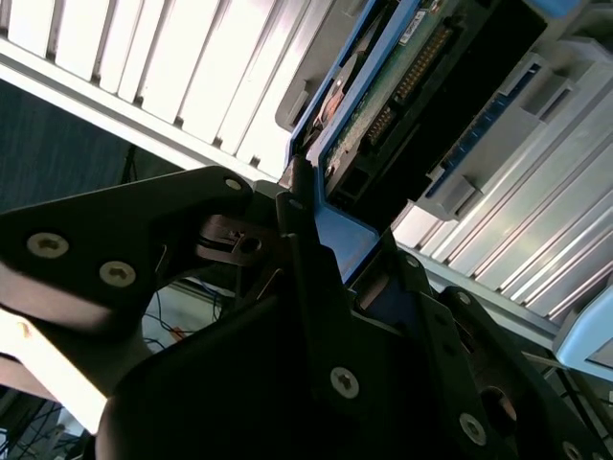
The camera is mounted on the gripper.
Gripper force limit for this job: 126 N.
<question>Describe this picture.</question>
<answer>A black gripper with visible screws reaches toward a blue-framed electronic part with a circuit board, over a ribbed silvery metal surface.</answer>
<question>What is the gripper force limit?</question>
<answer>126 N</answer>
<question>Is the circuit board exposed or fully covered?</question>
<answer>The circuit board is exposed, with part of it visible beside the blue frame.</answer>
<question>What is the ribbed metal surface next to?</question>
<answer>It is next to a blue-framed piece of hardware with a green circuit board.</answer>
<question>How far is the point at (x=402, y=86) from where the picture was taken?</question>
<answer>approximately 0.116 m</answer>
